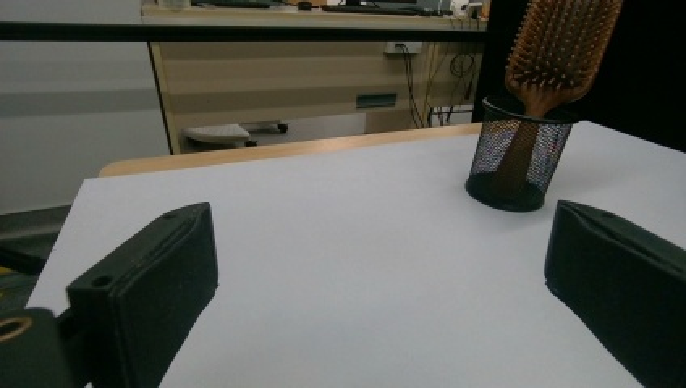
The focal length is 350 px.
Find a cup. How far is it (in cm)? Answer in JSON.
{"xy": [523, 141], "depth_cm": 32.4}
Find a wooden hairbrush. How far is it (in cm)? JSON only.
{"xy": [568, 26], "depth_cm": 33.5}
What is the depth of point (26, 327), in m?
0.051
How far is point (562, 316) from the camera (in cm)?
23.6
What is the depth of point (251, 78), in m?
1.366
